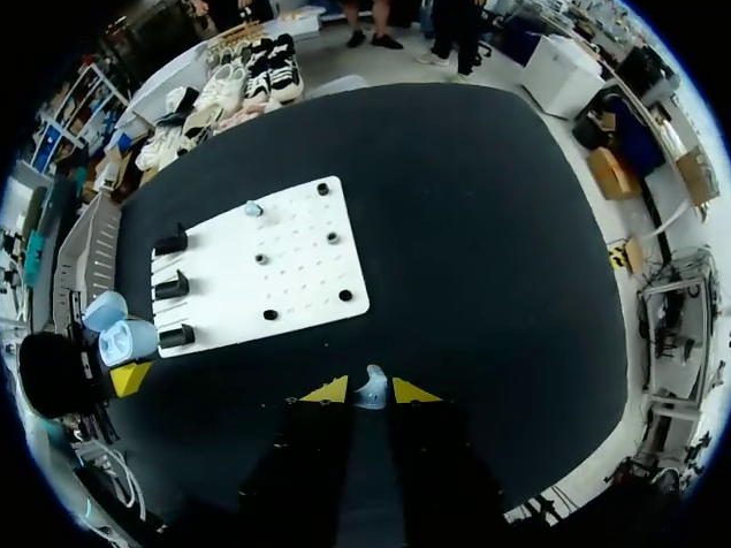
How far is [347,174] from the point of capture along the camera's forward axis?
27.2 cm

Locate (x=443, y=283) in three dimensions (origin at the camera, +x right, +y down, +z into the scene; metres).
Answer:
(0.081, 0.010, 0.243)

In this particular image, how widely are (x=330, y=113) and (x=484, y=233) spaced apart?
0.883 ft

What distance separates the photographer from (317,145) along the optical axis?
285 millimetres

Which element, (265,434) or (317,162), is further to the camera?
(317,162)

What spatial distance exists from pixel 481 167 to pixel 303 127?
25.0 centimetres

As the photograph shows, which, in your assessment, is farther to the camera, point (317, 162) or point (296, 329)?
point (317, 162)

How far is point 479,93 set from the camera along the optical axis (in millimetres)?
305

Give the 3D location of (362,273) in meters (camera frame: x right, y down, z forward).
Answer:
(-0.004, -0.001, 0.247)

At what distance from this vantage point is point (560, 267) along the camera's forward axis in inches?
9.49

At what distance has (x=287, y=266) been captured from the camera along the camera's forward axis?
0.246 meters

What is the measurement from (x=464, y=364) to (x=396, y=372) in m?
0.073

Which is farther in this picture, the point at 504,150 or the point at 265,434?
the point at 504,150

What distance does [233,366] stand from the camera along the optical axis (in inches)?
9.24

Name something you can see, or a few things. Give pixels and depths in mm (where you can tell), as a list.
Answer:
- board [296,275]: 243 mm
- pale blue earbud [370,388]
- case [119,341]

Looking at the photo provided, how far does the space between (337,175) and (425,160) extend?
0.358 feet

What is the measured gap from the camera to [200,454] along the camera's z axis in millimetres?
210

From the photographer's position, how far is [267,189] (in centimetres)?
27.5
